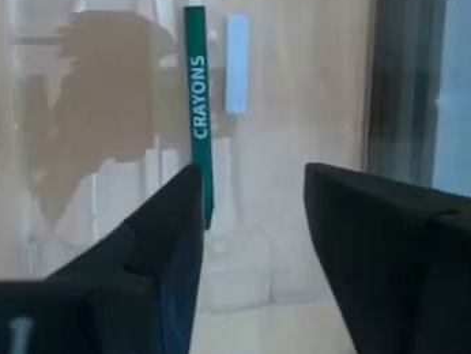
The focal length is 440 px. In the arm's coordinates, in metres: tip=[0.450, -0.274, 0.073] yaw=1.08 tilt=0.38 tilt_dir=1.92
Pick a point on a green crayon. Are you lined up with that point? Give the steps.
Green crayon: pixel (199, 115)
Where the gripper would land: (189, 143)
Gap right in the picture ≈ 0.004 m
Gap up in the picture ≈ 0.011 m
Picture right, in the arm's axes = (cos(yaw), sin(yaw)) = (cos(1.08), sin(1.08)) = (0.471, 0.882)
Picture up, in the arm's axes = (-sin(yaw), cos(yaw)) = (-0.882, 0.471)
Move = gap right × picture right + gap up × picture up = 0.004 × (0.471, 0.882) + 0.011 × (-0.882, 0.471) = (-0.008, 0.009) m
New position = tip + move = (0.450, -0.274) + (-0.008, 0.009) = (0.442, -0.265) m
Distance to move = √((-0.008)² + 0.009²) = 0.012 m
Lined up (within 0.02 m)? 0.012 < 0.02, so yes
